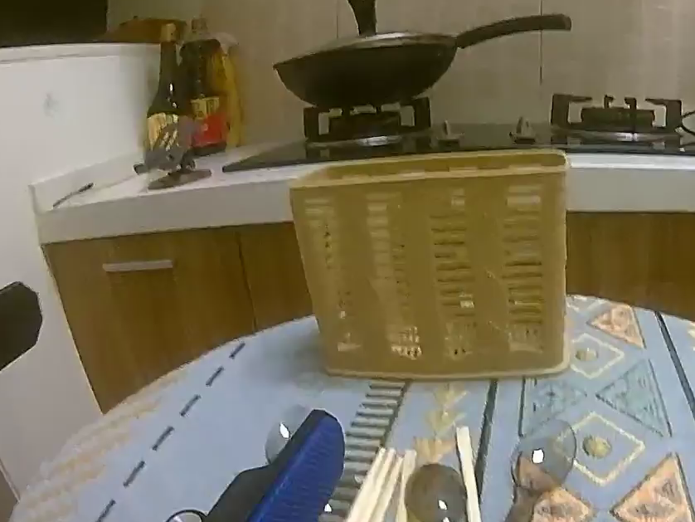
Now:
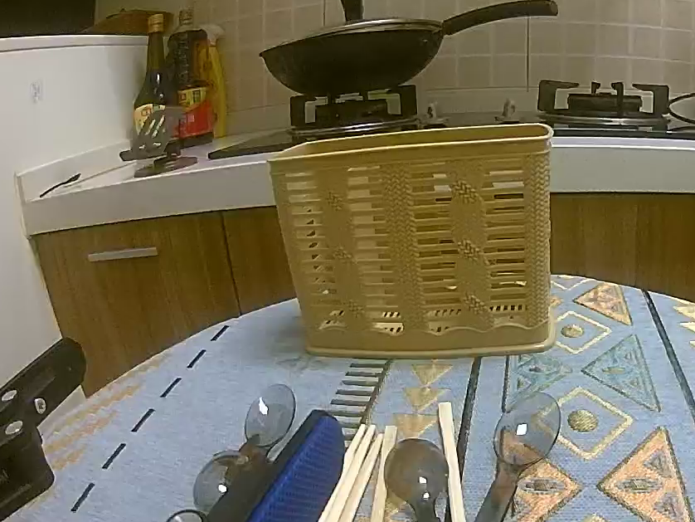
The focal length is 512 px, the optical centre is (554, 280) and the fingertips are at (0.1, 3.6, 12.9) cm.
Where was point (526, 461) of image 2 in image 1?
[543, 487]
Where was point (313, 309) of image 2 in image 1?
[332, 329]
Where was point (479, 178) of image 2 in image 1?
[496, 202]
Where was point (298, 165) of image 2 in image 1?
[317, 191]
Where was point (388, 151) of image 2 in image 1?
[407, 179]
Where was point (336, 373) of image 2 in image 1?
[355, 394]
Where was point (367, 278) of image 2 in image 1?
[385, 301]
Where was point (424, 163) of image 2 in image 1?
[442, 187]
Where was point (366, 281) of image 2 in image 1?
[384, 304]
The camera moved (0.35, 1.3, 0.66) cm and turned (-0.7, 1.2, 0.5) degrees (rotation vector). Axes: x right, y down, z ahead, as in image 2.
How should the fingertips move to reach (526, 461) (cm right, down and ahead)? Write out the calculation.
In image 1: (543, 487)
Lens distortion: too large to triangulate
Estimated depth ≈ 24.6 cm
Right of the camera ≈ -1.4 cm
Down from the camera ≈ 9.1 cm
From the fingertips = (right, down, depth) − fingertips = (-1.4, 9.1, 24.6) − (0.1, 3.6, 12.9) = (-1.5, 5.5, 11.7) cm
If I closed now, would that point be between the fingertips? no
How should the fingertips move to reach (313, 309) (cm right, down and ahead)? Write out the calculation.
In image 1: (332, 329)
Lens distortion: too large to triangulate
Estimated depth ≈ 32.6 cm
Right of the camera ≈ -16.6 cm
Down from the camera ≈ 2.0 cm
From the fingertips = (right, down, depth) − fingertips = (-16.6, 2.0, 32.6) − (0.1, 3.6, 12.9) = (-16.7, -1.6, 19.7) cm
If I closed now, would that point be between the fingertips? no
